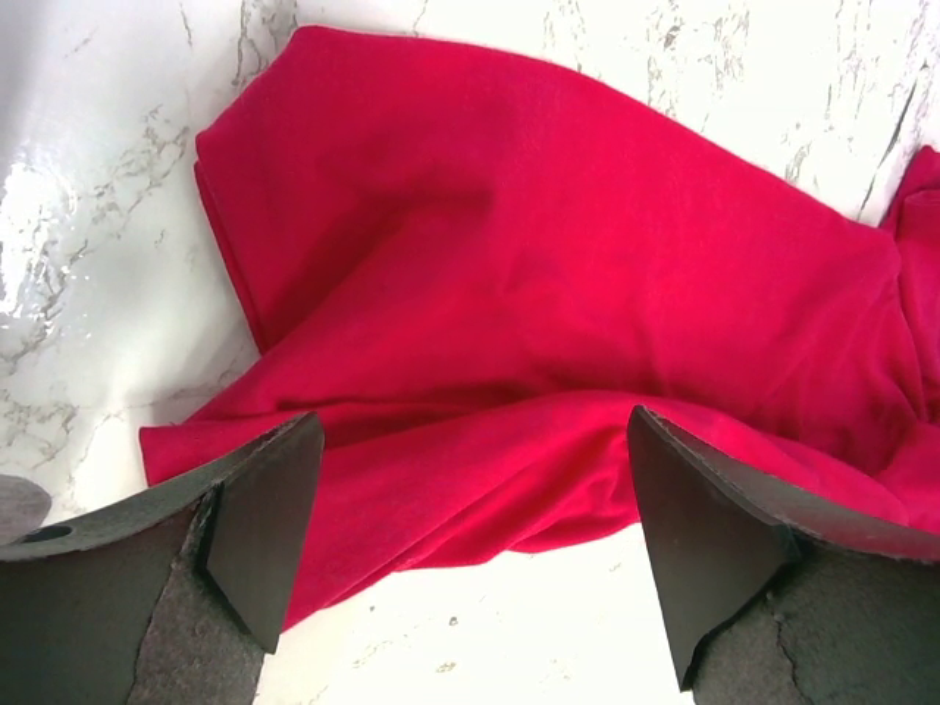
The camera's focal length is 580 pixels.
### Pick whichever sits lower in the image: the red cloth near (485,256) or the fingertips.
The fingertips.

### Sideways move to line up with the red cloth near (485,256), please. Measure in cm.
0.4 cm right.

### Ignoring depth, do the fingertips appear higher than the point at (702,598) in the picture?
Yes.

